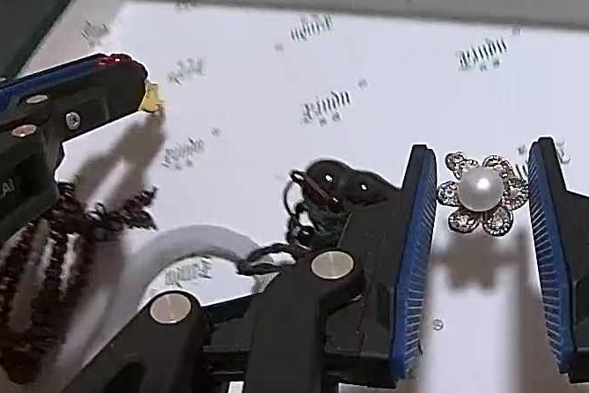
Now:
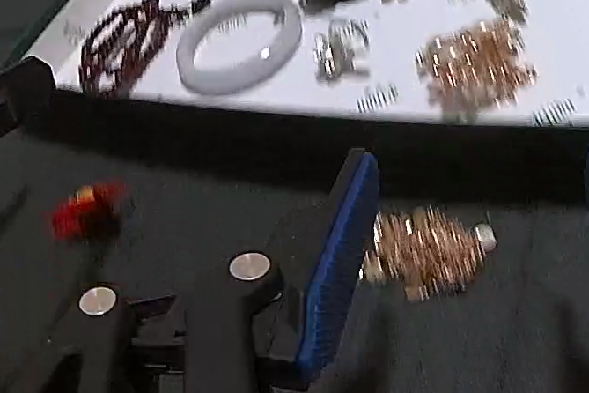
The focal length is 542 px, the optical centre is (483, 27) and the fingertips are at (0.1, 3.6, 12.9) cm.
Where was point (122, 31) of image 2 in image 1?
[33, 243]
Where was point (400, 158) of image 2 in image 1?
out of view
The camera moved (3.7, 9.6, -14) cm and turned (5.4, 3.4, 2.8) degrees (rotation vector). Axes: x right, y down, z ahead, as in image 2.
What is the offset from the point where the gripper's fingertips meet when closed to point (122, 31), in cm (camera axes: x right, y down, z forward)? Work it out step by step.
In image 1: (33, 243)
Lens distortion: too large to triangulate
Estimated depth ≈ 26.0 cm
Right of the camera ≈ -20.7 cm
Down from the camera ≈ 0.2 cm
From the fingertips = (right, down, depth) − fingertips = (-20.7, 0.2, 26.0) − (0.1, 3.6, 12.9) = (-20.8, -3.4, 13.1) cm
Between the fingers? no
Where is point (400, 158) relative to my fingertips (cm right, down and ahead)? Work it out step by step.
In image 1: out of view, so can't triangulate
Estimated depth ≈ 17.7 cm
Right of the camera ≈ -2.8 cm
Down from the camera ≈ 4.4 cm
From the fingertips = (right, down, depth) − fingertips = (-2.8, 4.4, 17.7) − (0.1, 3.6, 12.9) = (-2.9, 0.8, 4.8) cm
Between the fingers? no
